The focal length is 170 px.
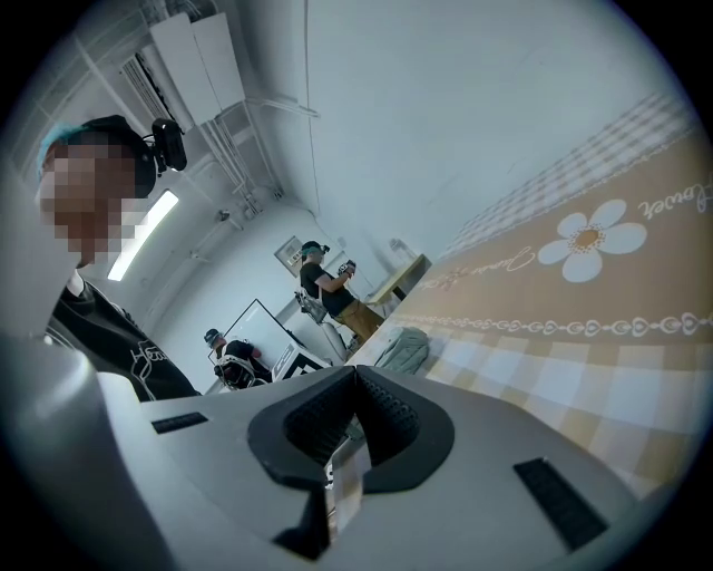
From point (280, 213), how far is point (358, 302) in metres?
2.179

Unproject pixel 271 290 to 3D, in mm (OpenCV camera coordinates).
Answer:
(-1305, 124, 2443)

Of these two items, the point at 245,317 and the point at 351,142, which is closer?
the point at 351,142

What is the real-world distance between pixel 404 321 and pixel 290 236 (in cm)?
258.3

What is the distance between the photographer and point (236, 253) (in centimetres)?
240.3

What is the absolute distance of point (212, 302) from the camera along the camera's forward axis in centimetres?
222.1

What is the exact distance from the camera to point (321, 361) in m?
0.222

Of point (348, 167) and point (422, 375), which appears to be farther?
point (348, 167)

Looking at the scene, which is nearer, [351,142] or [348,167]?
[351,142]

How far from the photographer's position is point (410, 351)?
0.278 metres

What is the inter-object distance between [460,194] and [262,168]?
2686 millimetres

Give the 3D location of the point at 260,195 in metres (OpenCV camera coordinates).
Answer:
(-1.577, -1.433, 2.386)

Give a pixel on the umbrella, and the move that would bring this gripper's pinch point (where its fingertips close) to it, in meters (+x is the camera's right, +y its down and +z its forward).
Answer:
[404, 349], offset (0.094, 0.065, 0.173)

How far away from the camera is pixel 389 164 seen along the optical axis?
3.072 feet

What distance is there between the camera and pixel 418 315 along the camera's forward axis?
0.461 metres

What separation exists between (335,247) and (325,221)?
1.459ft

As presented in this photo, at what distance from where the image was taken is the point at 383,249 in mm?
1845

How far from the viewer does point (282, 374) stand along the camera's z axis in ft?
0.664
